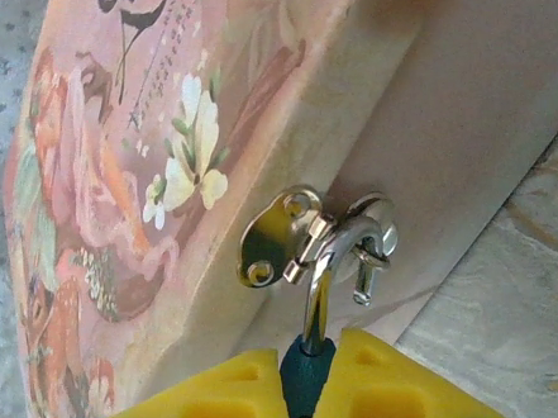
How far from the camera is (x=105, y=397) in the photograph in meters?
0.120

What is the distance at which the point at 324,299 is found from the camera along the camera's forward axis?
86 mm

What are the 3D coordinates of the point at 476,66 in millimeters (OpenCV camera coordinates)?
(39, -28, 95)

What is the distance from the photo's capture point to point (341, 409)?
6.6cm

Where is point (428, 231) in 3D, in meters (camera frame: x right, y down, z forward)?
(0.038, 0.006, 0.124)

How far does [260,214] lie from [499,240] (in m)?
0.084

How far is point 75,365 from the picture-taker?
0.139m

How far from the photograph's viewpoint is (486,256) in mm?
140

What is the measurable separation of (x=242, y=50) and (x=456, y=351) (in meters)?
0.108

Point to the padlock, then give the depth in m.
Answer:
[305,375], 0.085 m

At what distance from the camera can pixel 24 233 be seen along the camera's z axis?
0.636ft

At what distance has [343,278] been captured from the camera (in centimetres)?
11.1

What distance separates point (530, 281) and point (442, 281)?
1.06 inches

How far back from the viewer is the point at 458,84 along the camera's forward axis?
9.6 centimetres

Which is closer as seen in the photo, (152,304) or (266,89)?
(266,89)

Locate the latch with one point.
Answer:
(279, 238)

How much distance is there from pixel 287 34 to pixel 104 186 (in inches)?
3.02

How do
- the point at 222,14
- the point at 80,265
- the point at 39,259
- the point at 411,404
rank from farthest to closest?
the point at 39,259 → the point at 80,265 → the point at 222,14 → the point at 411,404
